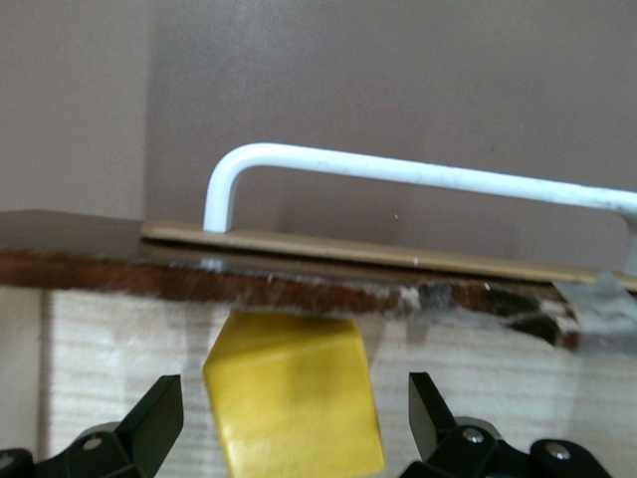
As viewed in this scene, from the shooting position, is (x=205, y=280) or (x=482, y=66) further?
(x=482, y=66)

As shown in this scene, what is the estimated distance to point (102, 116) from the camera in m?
0.243

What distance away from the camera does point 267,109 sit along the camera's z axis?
0.249 meters

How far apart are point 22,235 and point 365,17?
222 millimetres

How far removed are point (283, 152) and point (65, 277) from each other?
0.225ft

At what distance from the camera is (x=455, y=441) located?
4.03 inches

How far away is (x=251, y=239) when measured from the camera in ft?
0.385

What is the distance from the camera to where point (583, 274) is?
123mm

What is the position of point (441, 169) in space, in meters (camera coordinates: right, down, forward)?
(0.040, -0.023, 0.126)

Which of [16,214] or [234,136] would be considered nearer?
[16,214]

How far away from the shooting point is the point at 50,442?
16.5 centimetres

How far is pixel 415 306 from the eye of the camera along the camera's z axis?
0.096m

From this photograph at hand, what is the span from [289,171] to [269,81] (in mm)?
58

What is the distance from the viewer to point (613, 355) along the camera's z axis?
101 millimetres

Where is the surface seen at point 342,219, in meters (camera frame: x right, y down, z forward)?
(0.015, -0.015, 0.268)

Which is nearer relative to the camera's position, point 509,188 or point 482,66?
point 509,188

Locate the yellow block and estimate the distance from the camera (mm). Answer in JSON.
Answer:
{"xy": [293, 406], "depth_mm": 115}

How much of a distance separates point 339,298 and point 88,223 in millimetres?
116

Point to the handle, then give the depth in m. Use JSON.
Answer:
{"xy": [418, 176], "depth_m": 0.126}
